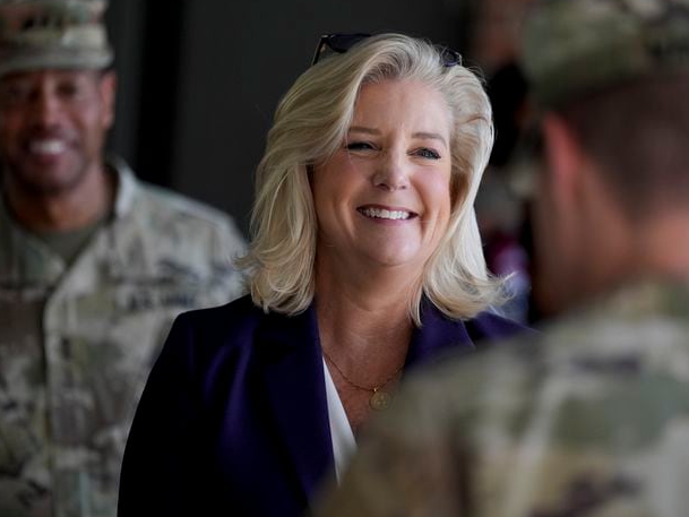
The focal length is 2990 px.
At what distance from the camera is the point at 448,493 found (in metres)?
2.51

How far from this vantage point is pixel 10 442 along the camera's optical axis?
6343 mm

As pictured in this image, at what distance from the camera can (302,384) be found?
15.0 feet

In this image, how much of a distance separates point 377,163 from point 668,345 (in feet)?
7.55

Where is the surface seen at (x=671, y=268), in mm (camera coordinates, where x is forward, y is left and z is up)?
(2607, -286, -9)

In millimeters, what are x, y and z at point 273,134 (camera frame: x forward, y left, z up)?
(5083, 121, 212)

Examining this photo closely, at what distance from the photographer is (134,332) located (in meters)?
6.67

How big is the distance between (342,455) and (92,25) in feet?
9.32

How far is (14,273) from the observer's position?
6.69 meters

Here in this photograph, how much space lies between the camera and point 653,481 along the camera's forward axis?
244 cm

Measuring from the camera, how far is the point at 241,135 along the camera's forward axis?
9.37 metres

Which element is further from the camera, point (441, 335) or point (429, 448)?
point (441, 335)

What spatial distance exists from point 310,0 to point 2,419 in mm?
3276

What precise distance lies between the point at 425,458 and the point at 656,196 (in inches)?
12.2

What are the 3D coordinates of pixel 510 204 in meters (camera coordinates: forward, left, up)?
(8.82, -0.49, 0.16)

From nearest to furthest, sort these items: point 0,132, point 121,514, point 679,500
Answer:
point 679,500
point 121,514
point 0,132

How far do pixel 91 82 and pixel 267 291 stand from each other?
2.27 meters

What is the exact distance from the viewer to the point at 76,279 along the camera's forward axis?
6689 mm

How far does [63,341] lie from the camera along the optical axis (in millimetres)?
6517

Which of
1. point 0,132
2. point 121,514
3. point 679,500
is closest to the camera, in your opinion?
point 679,500

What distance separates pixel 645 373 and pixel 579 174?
24 cm

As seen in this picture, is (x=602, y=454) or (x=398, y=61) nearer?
(x=602, y=454)
